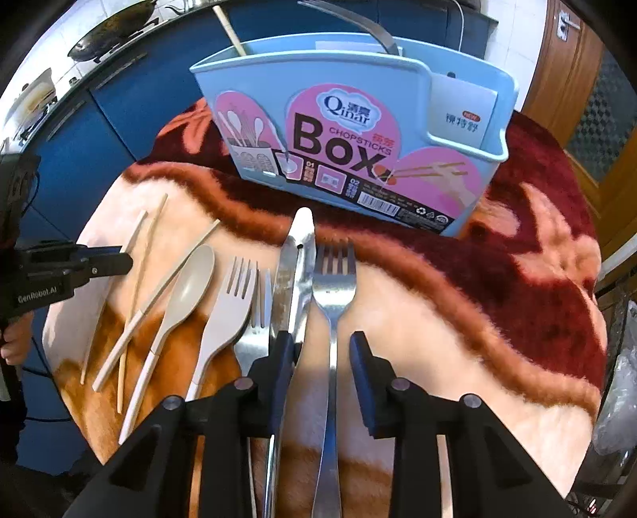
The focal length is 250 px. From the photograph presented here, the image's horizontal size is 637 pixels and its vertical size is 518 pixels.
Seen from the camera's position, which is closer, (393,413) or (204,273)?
(393,413)

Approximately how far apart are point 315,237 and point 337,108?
0.08 meters

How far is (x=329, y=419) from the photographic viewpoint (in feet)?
0.36

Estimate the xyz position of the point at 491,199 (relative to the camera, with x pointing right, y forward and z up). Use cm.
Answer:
(14.1, 15.7, 6.4)

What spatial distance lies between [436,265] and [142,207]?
261mm

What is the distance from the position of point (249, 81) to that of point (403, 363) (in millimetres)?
170

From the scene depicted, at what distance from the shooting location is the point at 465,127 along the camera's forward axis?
116 millimetres

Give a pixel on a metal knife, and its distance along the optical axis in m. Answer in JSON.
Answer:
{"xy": [297, 259], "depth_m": 0.142}

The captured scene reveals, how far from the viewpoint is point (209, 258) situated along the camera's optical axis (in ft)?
0.47

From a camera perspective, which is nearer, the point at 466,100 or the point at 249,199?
the point at 466,100

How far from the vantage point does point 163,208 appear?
18.3 centimetres

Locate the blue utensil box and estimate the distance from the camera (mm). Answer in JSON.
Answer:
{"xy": [350, 132], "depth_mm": 106}

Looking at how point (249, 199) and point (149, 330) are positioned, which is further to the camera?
point (249, 199)

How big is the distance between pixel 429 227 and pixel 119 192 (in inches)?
13.25

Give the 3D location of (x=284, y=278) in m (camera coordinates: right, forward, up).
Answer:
(-0.020, 0.140, -0.001)

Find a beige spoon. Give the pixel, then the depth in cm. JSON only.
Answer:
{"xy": [191, 283], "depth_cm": 14.2}

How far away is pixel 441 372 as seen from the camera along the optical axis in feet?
0.37

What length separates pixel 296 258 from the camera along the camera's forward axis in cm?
14.3

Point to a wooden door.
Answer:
(577, 100)

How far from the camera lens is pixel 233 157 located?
168mm

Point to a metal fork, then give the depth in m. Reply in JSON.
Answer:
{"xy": [333, 279], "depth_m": 0.133}

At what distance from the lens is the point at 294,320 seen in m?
0.13

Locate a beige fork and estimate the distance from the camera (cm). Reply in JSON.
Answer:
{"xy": [233, 303], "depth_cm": 13.6}
